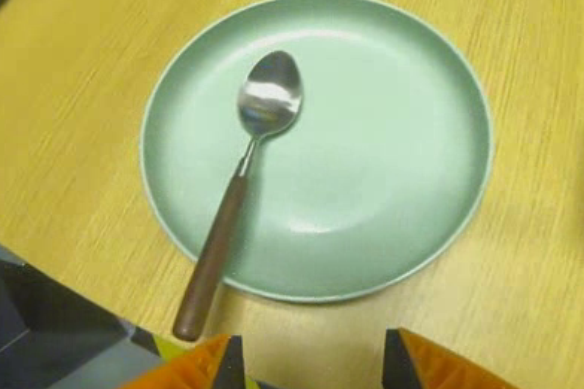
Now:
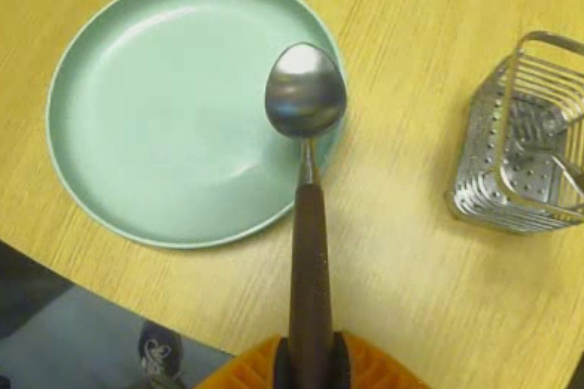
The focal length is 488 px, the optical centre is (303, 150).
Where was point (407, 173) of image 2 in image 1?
[550, 206]
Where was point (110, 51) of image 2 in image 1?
[210, 79]
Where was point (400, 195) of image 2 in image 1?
[545, 230]
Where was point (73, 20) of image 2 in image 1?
[161, 45]
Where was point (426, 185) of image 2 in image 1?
[571, 217]
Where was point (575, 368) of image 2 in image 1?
out of view
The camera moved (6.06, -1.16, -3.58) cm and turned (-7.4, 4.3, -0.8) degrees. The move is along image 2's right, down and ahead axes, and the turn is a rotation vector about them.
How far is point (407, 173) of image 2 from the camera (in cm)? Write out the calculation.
Same point in image 1: (550, 206)
Lens distortion: too large to triangulate
Estimated depth ≈ 31.6 cm
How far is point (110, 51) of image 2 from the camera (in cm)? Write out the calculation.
Same point in image 1: (210, 79)
Lens distortion: too large to triangulate
Estimated depth ≈ 33.8 cm
